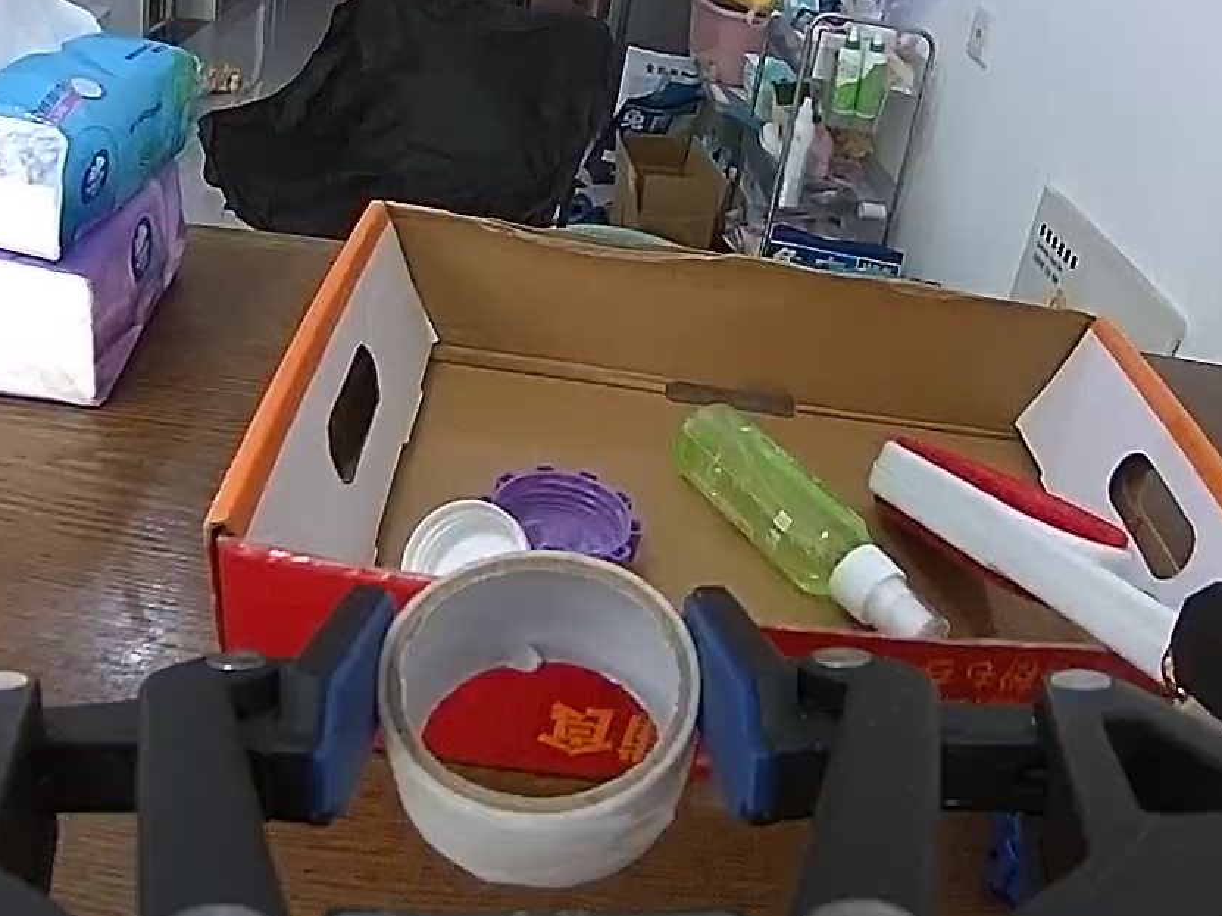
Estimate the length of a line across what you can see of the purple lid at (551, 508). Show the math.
Real span: about 5.2 cm
Endpoints: (488, 497), (641, 526)
Span in the image = sqrt((641 - 488)^2 + (526 - 497)^2) = 156 px
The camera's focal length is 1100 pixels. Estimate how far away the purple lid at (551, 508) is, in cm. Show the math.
Depth = focal length * real span / span in the image = 1100 * 5.2 / 156 = 36.7 cm
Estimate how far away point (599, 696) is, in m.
0.267
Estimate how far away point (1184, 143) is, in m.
1.110
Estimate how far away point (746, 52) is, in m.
2.434
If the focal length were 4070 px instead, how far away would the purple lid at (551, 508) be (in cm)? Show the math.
Depth = focal length * real span / span in the image = 4070 * 5.2 / 156 = 135.7 cm
